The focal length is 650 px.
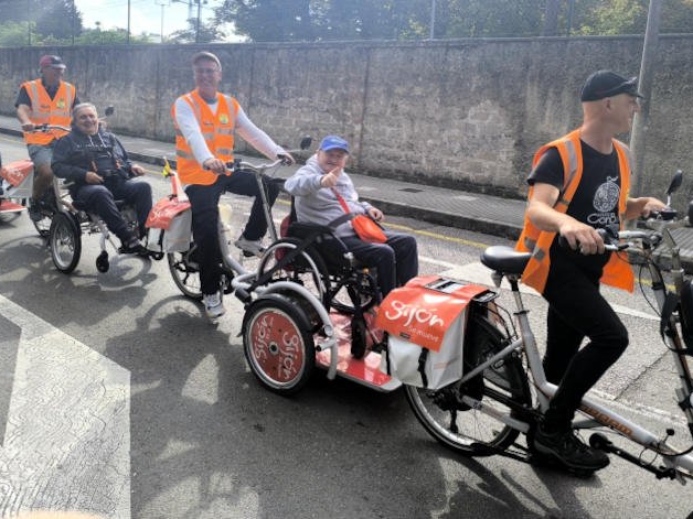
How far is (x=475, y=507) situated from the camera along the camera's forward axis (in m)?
3.01

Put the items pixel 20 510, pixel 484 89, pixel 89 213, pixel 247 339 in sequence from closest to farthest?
pixel 20 510 → pixel 247 339 → pixel 89 213 → pixel 484 89

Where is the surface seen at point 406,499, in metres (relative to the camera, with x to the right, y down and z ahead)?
(0.28, 1.13, 3.06)

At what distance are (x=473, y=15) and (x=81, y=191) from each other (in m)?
19.2

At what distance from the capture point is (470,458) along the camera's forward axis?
3.42 meters

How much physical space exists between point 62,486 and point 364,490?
4.73 ft

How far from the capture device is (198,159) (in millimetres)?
4960

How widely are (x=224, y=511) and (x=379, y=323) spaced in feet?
3.70

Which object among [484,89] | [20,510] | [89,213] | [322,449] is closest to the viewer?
[20,510]

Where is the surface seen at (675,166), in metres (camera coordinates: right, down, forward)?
(4.99, -1.40, 9.76)

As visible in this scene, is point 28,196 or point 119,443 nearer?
point 119,443

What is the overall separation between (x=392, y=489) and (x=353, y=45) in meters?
12.5

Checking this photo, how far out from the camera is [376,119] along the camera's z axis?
1392 cm

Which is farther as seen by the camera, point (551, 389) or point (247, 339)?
point (247, 339)

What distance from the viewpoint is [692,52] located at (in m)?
9.59

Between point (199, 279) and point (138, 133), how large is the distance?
16059 mm

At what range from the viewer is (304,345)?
386 cm

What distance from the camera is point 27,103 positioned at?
26.6ft

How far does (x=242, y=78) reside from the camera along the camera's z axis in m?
17.0

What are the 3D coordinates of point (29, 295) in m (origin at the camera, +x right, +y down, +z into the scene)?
(-2.83, 0.33, 5.91)

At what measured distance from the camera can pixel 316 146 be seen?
53.1 feet

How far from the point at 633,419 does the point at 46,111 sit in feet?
24.5

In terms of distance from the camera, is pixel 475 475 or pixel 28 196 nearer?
pixel 475 475
